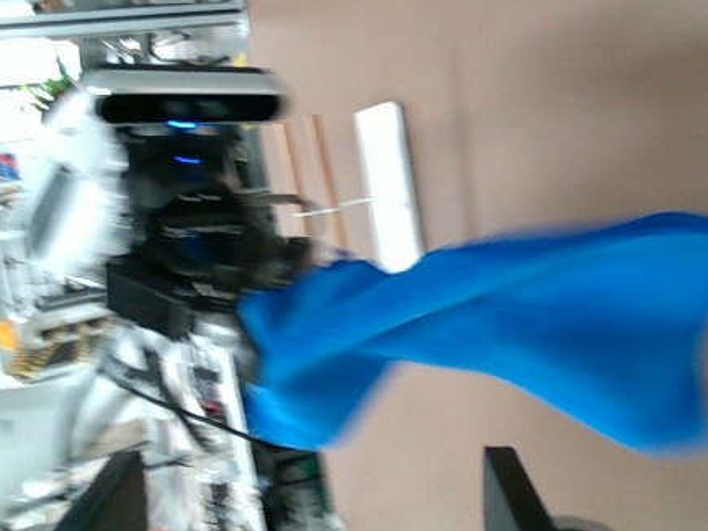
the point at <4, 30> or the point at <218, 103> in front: The point at <218, 103>
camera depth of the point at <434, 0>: 68.3 cm
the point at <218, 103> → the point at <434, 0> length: 42.7 cm
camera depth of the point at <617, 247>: 29.1 cm
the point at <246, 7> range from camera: 128.9 cm
